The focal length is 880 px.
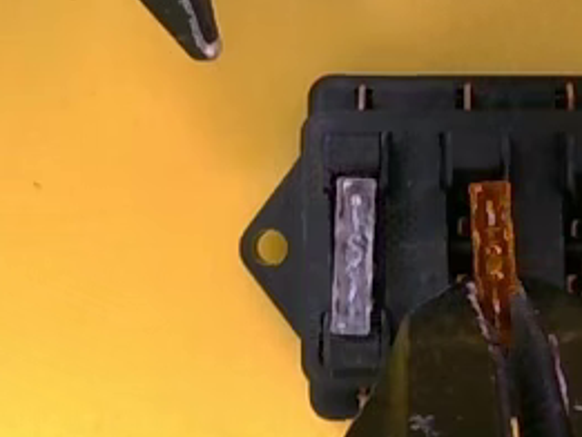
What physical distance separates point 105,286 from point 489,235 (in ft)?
0.206

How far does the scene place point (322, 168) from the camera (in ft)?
0.379

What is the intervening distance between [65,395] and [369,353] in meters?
0.053

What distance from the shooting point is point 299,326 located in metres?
0.131

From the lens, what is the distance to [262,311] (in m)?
0.137

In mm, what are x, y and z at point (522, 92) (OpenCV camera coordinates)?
(34, -18, 126)

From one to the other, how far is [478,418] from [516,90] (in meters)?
0.071

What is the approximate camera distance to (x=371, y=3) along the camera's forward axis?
13.7 cm

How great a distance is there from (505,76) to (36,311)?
80mm

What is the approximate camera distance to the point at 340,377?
0.382ft

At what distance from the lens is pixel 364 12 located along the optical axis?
137 millimetres

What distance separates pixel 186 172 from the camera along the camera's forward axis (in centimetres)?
13.9

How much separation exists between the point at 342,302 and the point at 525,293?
0.027 m

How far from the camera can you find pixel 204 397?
5.44 inches

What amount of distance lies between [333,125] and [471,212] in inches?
0.84

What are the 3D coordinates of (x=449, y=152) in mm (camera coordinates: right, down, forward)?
(21, -8, 113)

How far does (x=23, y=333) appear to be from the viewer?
0.466ft

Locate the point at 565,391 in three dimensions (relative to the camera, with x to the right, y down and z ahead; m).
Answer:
(0.022, 0.014, 0.068)
